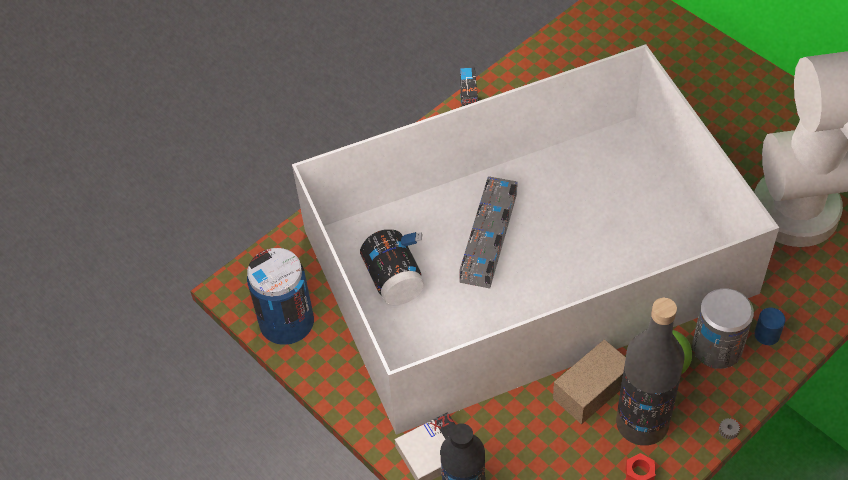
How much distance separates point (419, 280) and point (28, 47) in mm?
2136

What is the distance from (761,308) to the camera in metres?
1.97

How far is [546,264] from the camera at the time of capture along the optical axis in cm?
203.0

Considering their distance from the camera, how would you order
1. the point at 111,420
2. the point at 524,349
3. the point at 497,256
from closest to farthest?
the point at 524,349 < the point at 497,256 < the point at 111,420

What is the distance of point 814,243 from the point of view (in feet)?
6.64

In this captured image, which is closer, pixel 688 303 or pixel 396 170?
pixel 688 303

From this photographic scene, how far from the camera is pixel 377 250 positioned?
6.482 ft

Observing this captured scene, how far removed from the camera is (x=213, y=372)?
3.02 metres

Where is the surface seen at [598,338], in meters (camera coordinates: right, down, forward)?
(0.254, 0.144, 1.888)

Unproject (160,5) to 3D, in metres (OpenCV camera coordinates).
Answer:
(-0.764, -0.680, 3.754)

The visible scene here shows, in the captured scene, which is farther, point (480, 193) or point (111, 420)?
point (111, 420)

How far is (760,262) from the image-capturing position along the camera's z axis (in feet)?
6.25

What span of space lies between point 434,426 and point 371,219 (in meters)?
0.40

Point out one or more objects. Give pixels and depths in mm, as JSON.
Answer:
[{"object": "nut", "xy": [640, 462], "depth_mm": 1814}, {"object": "bottle", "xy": [462, 455], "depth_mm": 1689}]

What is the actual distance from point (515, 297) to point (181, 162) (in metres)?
1.63

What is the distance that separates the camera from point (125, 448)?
2912 millimetres

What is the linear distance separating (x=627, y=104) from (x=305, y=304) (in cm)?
65.7

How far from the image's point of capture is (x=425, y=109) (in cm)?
347.1
